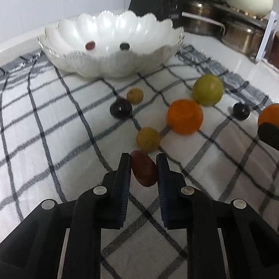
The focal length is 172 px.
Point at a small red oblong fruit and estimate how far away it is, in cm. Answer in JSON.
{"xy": [143, 172], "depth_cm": 10.9}
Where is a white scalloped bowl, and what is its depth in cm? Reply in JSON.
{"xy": [78, 63], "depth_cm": 21.9}
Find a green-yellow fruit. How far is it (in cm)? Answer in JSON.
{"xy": [208, 90], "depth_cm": 23.1}
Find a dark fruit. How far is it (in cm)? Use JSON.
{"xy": [124, 46], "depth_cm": 34.7}
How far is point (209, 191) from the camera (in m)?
0.157
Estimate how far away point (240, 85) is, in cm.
30.1
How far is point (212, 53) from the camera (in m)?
0.408
